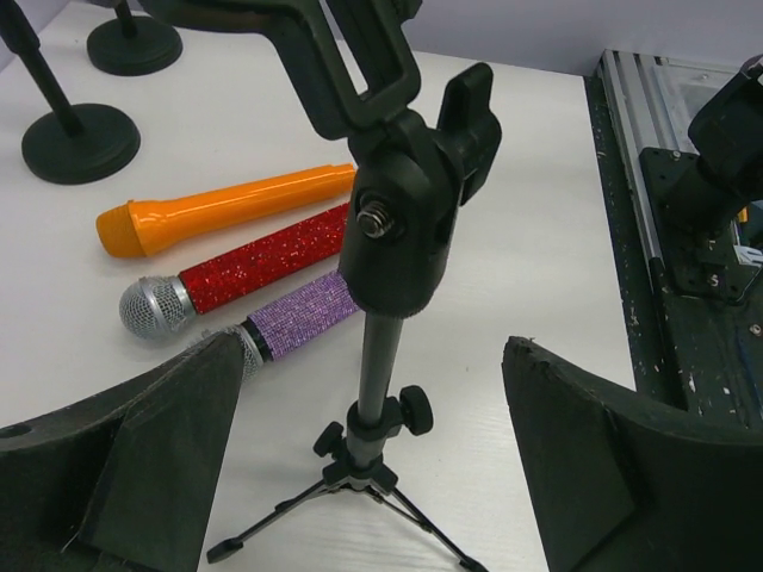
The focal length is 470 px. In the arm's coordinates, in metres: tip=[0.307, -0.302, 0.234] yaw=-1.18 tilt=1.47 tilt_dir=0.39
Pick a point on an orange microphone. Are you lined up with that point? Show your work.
Orange microphone: at (138, 229)
Going straight down, the gripper lands at: (370, 382)
Gap right in the image ≈ -0.190 m
Gap up in the image ≈ 0.187 m
Image right, in the arm's axes = (cos(yaw), sin(yaw)) = (cos(-1.18), sin(-1.18)) = (0.381, -0.925)
Image up, in the arm's axes = (-sin(yaw), cos(yaw)) = (0.925, 0.381)
Move = gap right × image right + gap up × image up = -0.190 × (0.381, -0.925) + 0.187 × (0.925, 0.381) = (0.101, 0.247) m
Goal = tip + move = (0.307, -0.302) + (0.101, 0.247) = (0.408, -0.055) m
Distance to move = √(0.101² + 0.247²) = 0.267 m
Lined up (within 0.02 m)? 0.267 ≥ 0.02, so no
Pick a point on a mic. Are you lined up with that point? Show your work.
Mic: at (160, 304)
Going straight down, the gripper lands at: (370, 382)
Gap right in the image ≈ -0.154 m
Gap up in the image ≈ 0.114 m
Image right, in the arm's axes = (cos(yaw), sin(yaw)) = (cos(-1.18), sin(-1.18)) = (0.381, -0.925)
Image up, in the arm's axes = (-sin(yaw), cos(yaw)) = (0.925, 0.381)
Move = gap right × image right + gap up × image up = -0.154 × (0.381, -0.925) + 0.114 × (0.925, 0.381) = (0.047, 0.186) m
Goal = tip + move = (0.307, -0.302) + (0.047, 0.186) = (0.354, -0.116) m
Distance to move = √(0.047² + 0.186²) = 0.192 m
Lined up (within 0.02 m)? 0.192 ≥ 0.02, so no
